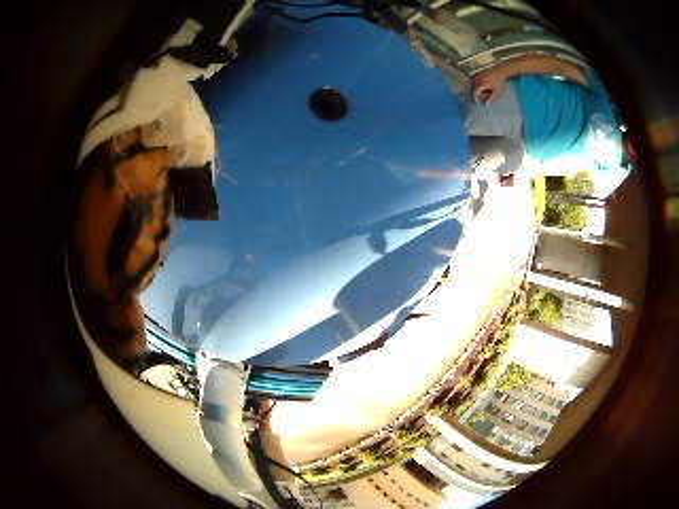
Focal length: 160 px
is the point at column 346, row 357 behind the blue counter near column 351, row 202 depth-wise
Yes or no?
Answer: yes
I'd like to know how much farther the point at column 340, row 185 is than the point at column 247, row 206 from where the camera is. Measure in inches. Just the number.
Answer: 2.4
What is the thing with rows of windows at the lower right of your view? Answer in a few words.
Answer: A multi-storey building
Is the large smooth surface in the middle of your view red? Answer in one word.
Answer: No
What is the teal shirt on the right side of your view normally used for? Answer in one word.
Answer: Wearing
